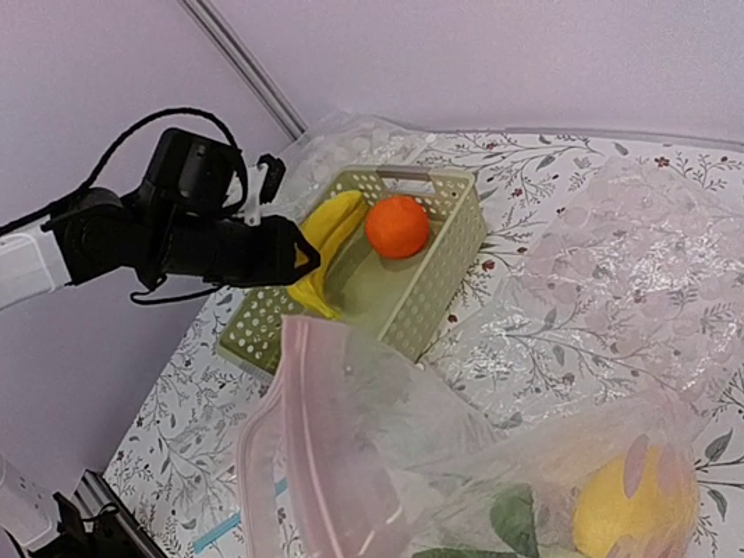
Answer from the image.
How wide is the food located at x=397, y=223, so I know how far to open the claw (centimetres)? 7.4 centimetres
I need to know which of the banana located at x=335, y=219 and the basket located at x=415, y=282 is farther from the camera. The banana
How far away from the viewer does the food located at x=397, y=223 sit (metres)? 0.531 metres
